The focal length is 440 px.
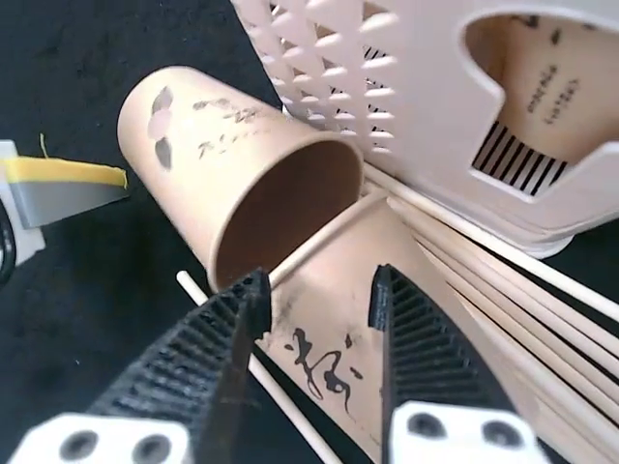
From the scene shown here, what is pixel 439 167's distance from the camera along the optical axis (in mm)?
166

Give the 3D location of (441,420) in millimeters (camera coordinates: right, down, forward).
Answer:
(25, 35, 79)

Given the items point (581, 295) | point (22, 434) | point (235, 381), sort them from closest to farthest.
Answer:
point (235, 381) → point (581, 295) → point (22, 434)

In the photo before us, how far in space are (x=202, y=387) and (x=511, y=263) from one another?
14.6 cm

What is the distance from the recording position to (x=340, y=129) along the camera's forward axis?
0.185m

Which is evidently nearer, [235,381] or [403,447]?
[403,447]

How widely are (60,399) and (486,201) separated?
21.8 cm

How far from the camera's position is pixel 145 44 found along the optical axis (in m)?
0.249

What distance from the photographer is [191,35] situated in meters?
0.245

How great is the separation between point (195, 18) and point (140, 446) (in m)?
0.233

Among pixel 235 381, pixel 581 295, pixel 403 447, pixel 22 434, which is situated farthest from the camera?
pixel 22 434

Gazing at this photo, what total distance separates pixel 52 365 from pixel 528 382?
0.726 ft

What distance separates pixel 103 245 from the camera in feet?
0.751

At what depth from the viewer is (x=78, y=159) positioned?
9.56 inches

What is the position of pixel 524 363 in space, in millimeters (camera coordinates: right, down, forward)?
(89, 55, 178)

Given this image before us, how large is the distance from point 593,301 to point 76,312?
0.771 feet

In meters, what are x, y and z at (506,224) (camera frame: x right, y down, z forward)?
(0.082, -0.001, 0.179)

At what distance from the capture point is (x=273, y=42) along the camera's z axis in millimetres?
151

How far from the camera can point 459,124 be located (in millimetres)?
129

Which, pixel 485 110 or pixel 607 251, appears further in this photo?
pixel 607 251

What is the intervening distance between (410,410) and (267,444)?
13.3 cm

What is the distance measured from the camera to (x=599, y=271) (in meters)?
0.180
